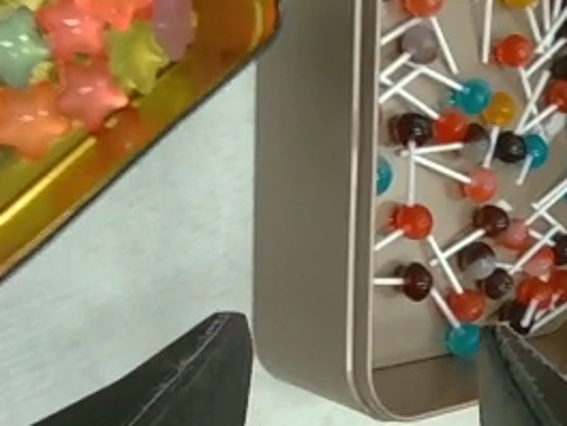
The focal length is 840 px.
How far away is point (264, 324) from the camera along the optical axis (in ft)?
0.928

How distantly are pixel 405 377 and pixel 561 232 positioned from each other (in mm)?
116

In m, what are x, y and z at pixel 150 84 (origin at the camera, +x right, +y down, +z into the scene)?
(-0.037, -0.036, 0.246)

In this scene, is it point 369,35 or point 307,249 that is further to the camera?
point 307,249

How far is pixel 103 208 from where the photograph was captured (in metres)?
0.256

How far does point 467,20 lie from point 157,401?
0.263m

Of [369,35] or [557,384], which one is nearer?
[557,384]

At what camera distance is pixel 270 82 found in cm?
27.3

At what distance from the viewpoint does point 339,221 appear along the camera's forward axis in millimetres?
246

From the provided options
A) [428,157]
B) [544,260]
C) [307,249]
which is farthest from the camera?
[544,260]

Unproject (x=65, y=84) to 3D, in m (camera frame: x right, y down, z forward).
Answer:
(-0.057, -0.034, 0.235)

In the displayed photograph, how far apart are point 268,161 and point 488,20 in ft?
0.392

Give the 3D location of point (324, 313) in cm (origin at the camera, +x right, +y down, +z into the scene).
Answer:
(1.3, 3.0, 25.4)

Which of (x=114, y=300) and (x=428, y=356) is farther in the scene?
(x=428, y=356)

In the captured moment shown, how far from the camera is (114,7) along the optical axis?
0.779 feet

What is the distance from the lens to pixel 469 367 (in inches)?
12.57

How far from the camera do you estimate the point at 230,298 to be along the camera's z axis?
0.283 metres

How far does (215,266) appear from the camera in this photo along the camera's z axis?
27.9cm

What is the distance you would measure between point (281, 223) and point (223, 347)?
0.140 m

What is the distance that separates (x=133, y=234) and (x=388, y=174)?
0.311ft

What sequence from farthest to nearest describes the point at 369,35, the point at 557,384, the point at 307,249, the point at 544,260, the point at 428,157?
1. the point at 544,260
2. the point at 428,157
3. the point at 307,249
4. the point at 369,35
5. the point at 557,384

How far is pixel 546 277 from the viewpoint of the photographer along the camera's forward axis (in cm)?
36.5

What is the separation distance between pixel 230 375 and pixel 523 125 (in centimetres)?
23.6
